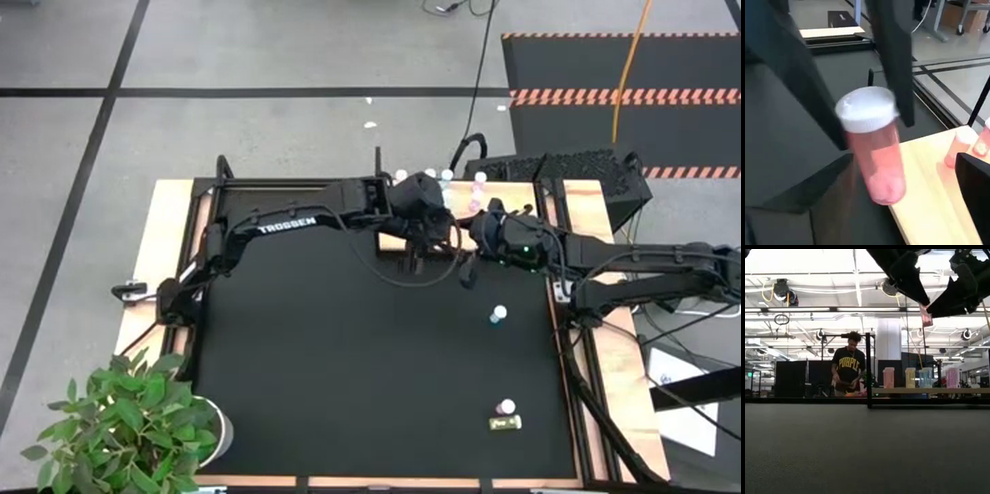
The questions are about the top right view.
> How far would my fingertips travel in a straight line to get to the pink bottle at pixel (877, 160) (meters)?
0.016 meters in a straight line.
